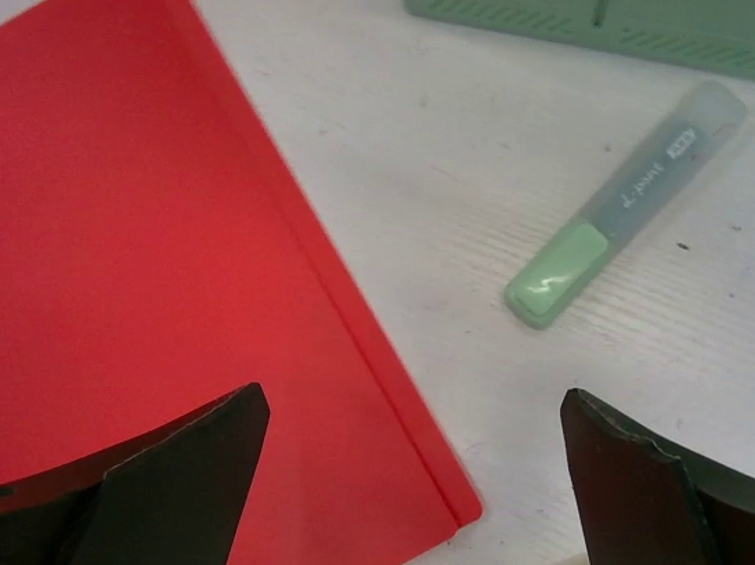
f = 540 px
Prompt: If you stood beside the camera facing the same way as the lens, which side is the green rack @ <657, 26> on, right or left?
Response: right

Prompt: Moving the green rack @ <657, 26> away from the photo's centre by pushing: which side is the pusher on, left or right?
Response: left

